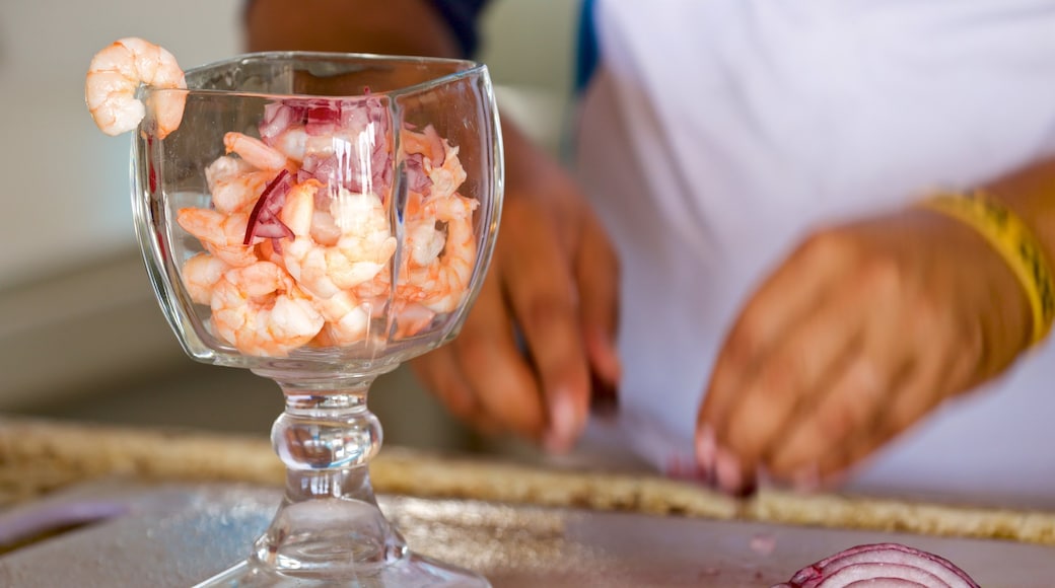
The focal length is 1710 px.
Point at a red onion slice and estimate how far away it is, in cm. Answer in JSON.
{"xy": [269, 211], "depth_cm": 48.7}
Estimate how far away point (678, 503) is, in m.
0.667
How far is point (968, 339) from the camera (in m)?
0.721
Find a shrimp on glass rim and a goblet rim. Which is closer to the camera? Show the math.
Shrimp on glass rim: at (128, 79), depth ≈ 49.8 cm
Goblet rim: at (333, 57), depth ≈ 58.3 cm
Compare the depths: 49.8 < 58.3
Closer to the camera: shrimp on glass rim
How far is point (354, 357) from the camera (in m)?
0.514
